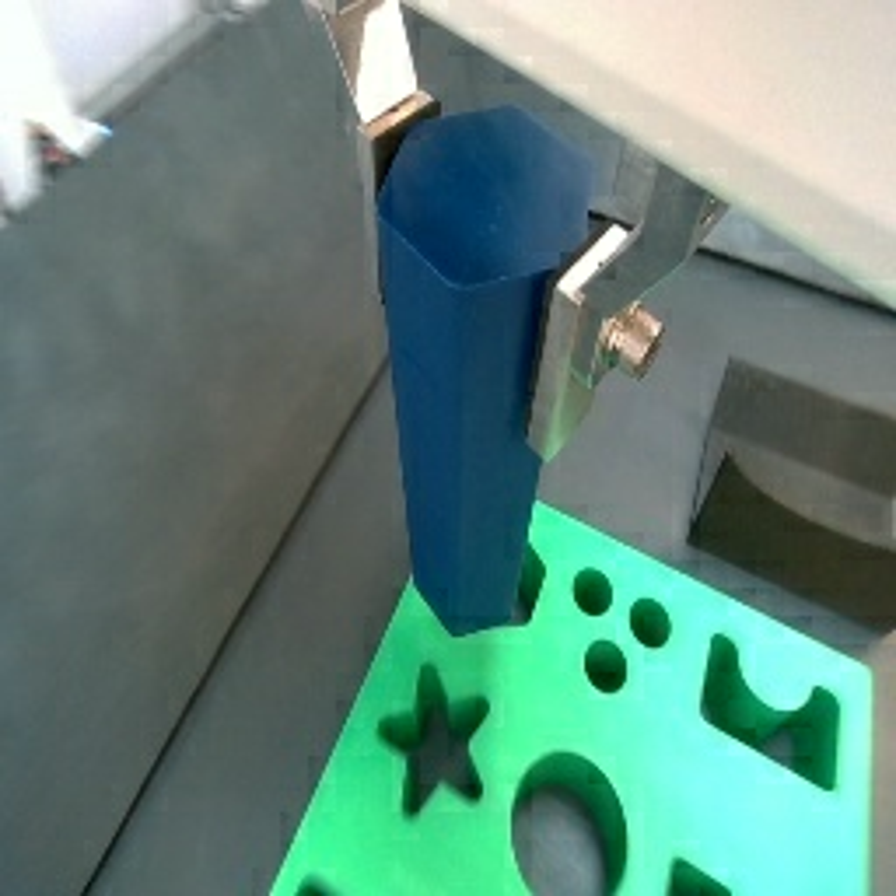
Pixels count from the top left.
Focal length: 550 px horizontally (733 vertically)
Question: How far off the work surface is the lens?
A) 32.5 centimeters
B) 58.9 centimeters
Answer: A) 32.5 centimeters

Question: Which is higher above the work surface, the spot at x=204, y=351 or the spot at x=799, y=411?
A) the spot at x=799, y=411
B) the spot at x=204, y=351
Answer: B) the spot at x=204, y=351

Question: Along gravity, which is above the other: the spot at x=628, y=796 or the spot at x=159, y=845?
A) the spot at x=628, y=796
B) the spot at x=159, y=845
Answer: A) the spot at x=628, y=796

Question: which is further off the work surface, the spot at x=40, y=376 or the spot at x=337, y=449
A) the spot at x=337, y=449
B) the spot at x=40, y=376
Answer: B) the spot at x=40, y=376

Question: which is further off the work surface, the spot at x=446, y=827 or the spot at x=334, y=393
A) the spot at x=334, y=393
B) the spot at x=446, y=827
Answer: B) the spot at x=446, y=827

